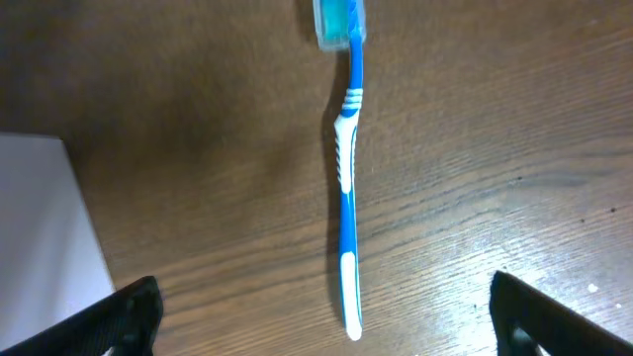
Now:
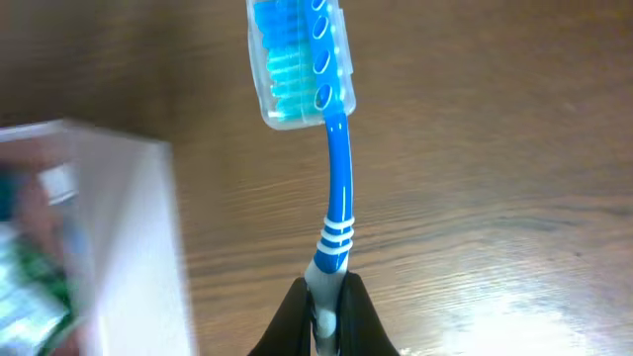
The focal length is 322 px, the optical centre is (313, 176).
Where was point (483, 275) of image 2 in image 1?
[501, 252]
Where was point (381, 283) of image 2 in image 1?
[382, 279]
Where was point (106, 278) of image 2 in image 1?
out of view
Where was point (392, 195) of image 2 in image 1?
[379, 167]
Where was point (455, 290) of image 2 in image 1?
[471, 275]
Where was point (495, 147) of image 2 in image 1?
[502, 89]
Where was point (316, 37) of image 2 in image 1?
moved
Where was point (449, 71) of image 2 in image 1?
out of view
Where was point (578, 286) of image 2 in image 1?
[614, 248]
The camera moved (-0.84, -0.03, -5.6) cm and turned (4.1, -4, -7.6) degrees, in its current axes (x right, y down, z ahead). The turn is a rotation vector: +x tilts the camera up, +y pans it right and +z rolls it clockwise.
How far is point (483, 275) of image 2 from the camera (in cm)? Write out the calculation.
In image 1: (501, 252)
Lens distortion: small
Without the rotation = (501, 252) rotated by (-4.1, 4, 7.6) degrees = (523, 308)
Parallax in x = 523 − 483 = 40 px
Pixels from centre = 523 − 313 = 210 px
Depth = (focal length × move right − pixels from centre × move ahead) / parallax = (322 × (-0.84) − 210 × (-5.6)) / 40 = (-270.48 − (-1176)) / 40 = 905.52 / 40 = 22.6 cm
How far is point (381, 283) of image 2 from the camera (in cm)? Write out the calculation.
In image 1: (382, 279)
Lens distortion: small
Without the rotation = (382, 279) rotated by (-4.1, 4, 7.6) degrees = (392, 317)
Parallax in y = 317 − 283 = 34 px
Pixels from centre = 317 − 176 = 141 px
Depth = (focal length × move down − pixels from centre × move ahead) / parallax = (322 × (-0.03) − 141 × (-5.6)) / 34 = (-9.66 − (-789.6)) / 34 = 779.94 / 34 = 22.9 cm
